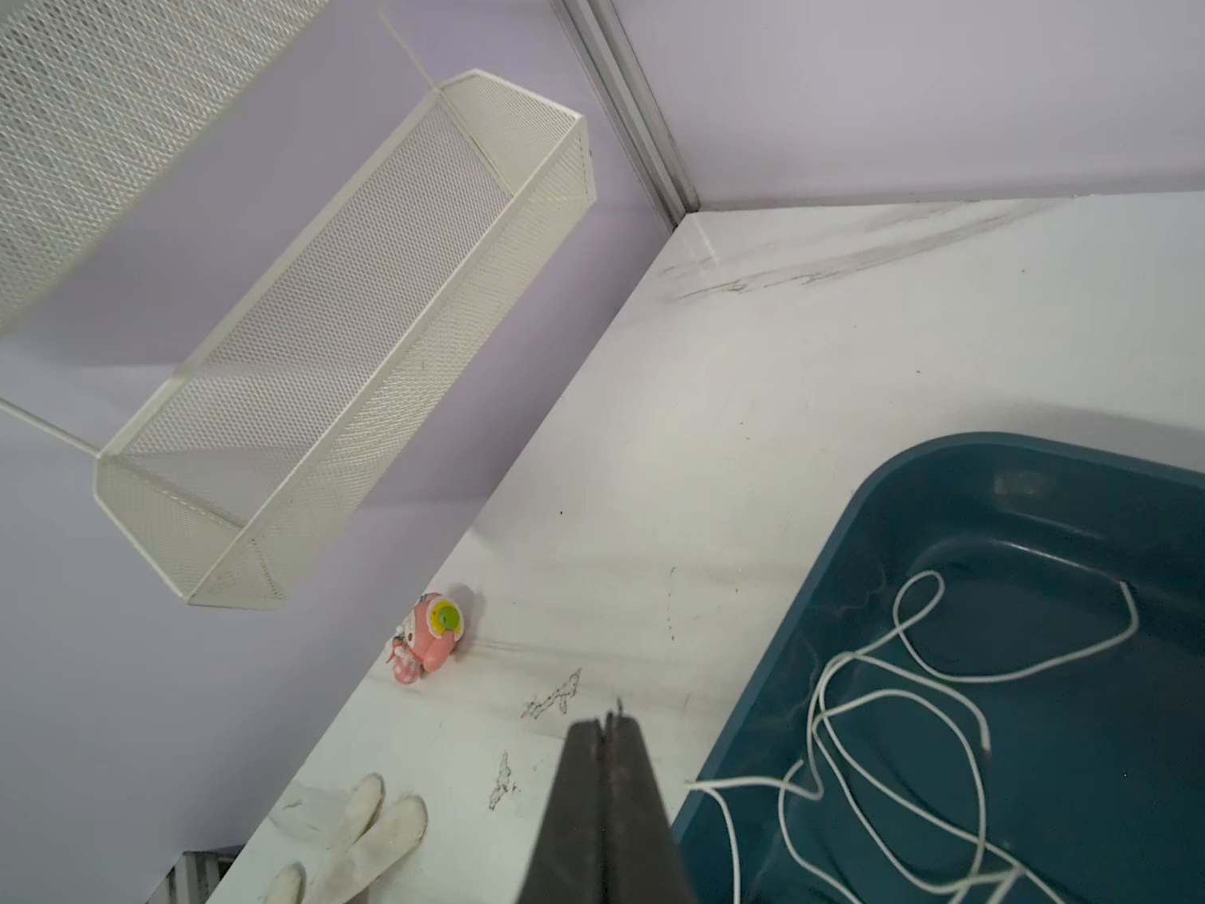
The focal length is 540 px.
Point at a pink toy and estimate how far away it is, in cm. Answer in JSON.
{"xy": [428, 635], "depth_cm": 38.0}
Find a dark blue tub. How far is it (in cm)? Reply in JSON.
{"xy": [1181, 782], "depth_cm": 18.4}
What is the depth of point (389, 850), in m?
0.331
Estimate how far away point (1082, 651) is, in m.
0.211
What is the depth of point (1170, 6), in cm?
27.0
